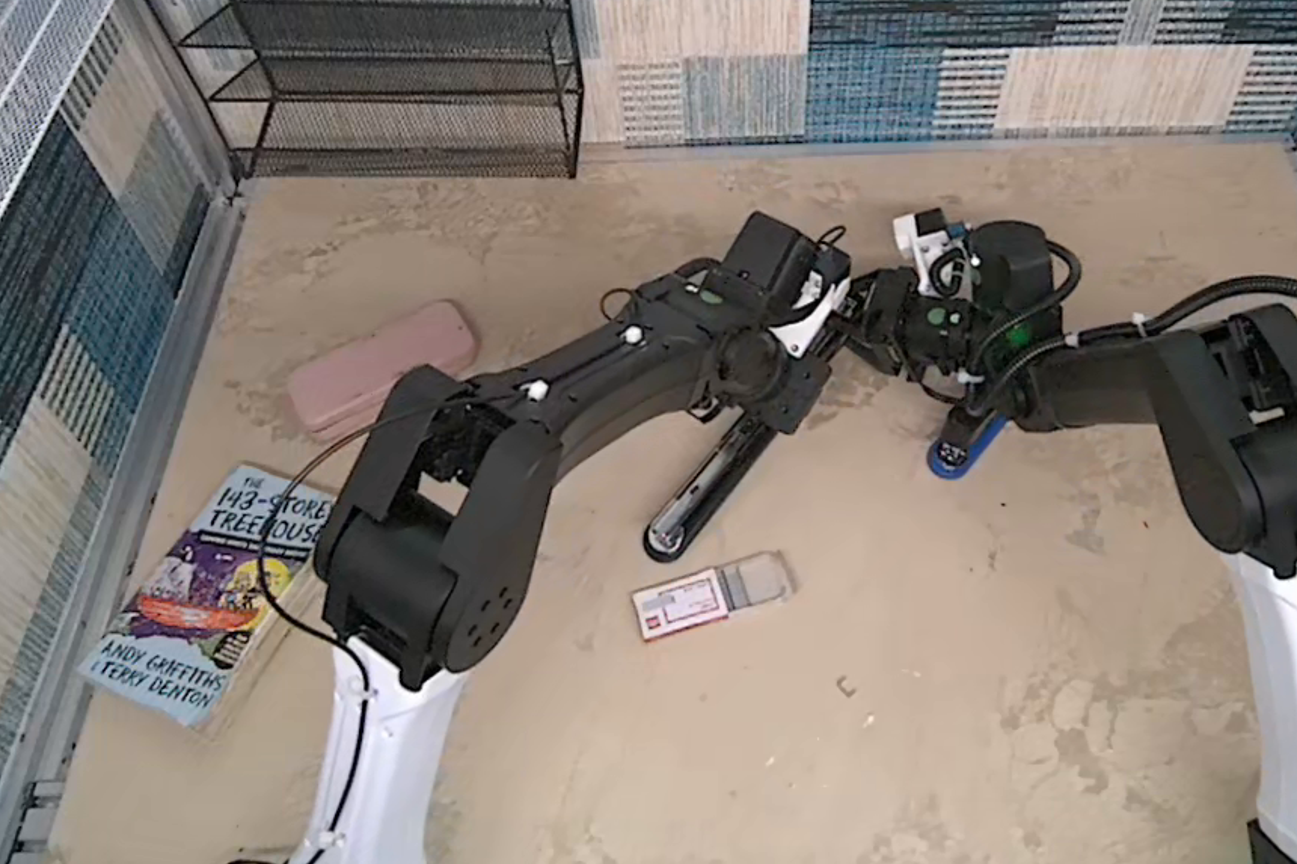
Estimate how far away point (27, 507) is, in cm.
91.2
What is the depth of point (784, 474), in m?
0.992
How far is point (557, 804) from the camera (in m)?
0.821
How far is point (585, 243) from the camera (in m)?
1.165
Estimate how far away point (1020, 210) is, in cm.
120.9
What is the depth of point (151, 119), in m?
1.140
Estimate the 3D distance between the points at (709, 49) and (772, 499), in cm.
47.4
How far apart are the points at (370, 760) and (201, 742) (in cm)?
33.3
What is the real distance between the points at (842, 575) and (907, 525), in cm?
7.3
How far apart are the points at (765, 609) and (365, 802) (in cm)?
38.4
